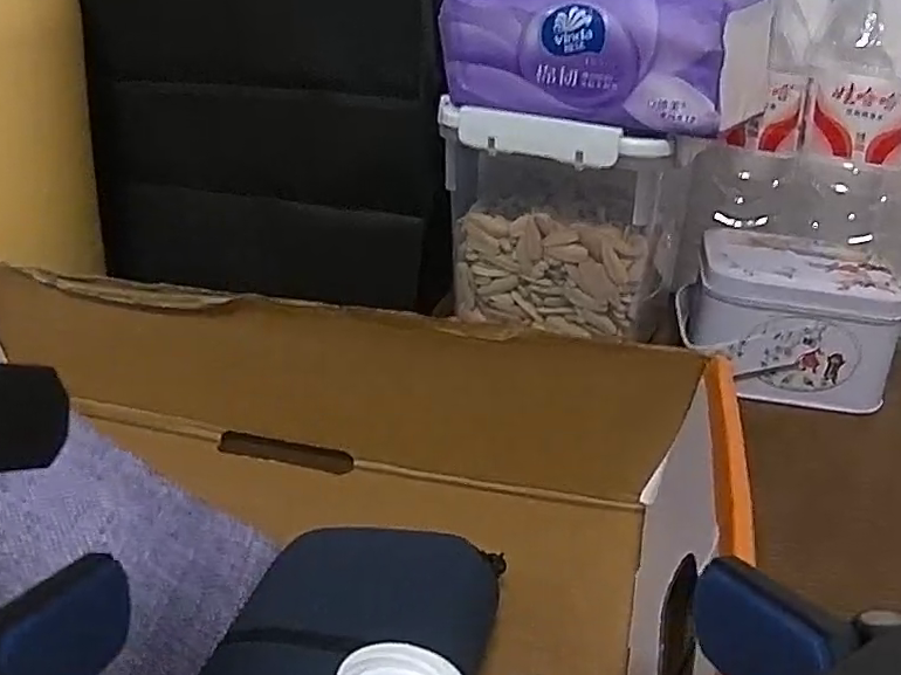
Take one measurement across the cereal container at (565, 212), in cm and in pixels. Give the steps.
Real size ≈ 11.0 cm
Edge pixels: (453, 208), (677, 244)
Size in the image = √((677 - 453)² + (244 - 208)²) = 227 px
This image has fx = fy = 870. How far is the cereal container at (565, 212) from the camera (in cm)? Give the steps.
Depth = focal length × real size / size in the image = 870 × 11.0 / 227 = 42.2 cm
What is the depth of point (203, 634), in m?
0.240
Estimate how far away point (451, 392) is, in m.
0.321
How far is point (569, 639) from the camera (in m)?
0.264
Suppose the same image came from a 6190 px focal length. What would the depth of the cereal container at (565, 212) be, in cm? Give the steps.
Depth = focal length × real size / size in the image = 6190 × 11.0 / 227 = 300.0 cm
